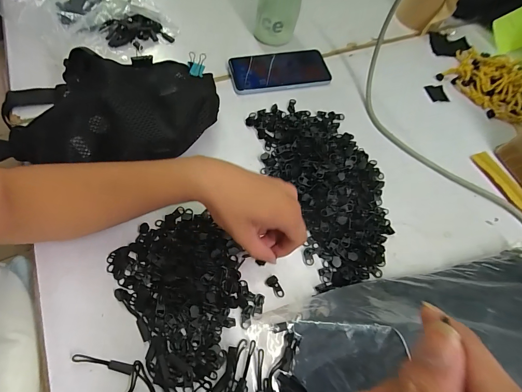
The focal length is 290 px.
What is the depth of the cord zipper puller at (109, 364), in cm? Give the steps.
Edge pixels: (72, 356), (134, 370)
Actual size parallel to the image plane ~ 6.3 cm
Apparent size = sqrt((134 - 72)**2 + (370 - 356)**2) = 64 px
Distance from the camera = focal length * actual size / apparent size = 290 * 6.3 / 64 = 28.5 cm
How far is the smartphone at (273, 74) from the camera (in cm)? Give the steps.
Edge pixels: (229, 76), (326, 64)
Actual size parallel to the image plane ~ 15.9 cm
Apparent size = sqrt((326 - 229)**2 + (76 - 64)**2) = 98 px
Distance from the camera = focal length * actual size / apparent size = 290 * 15.9 / 98 = 47.1 cm
